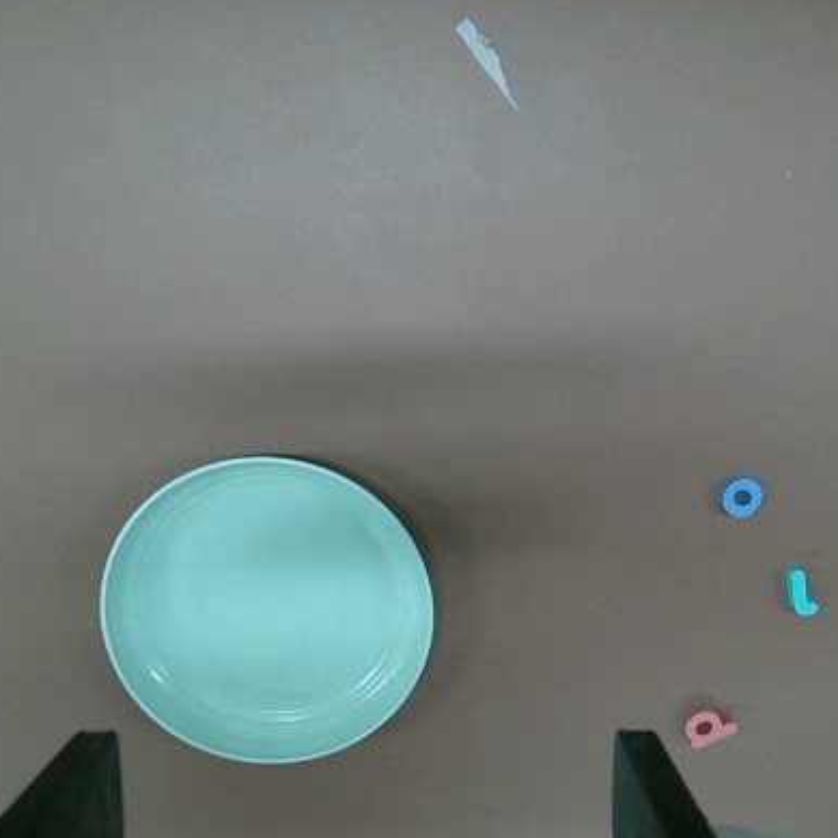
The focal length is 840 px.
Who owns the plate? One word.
Unknown

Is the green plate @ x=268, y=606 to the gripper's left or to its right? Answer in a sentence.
The green plate @ x=268, y=606 is positioned to the gripper's left.

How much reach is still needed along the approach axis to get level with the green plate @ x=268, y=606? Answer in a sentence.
The forward offset of the green plate @ x=268, y=606 from the gripper's fingertips along the approach axis is 34.6 cm.

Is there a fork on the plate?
No, the plate is empty.

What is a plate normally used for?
Serving food

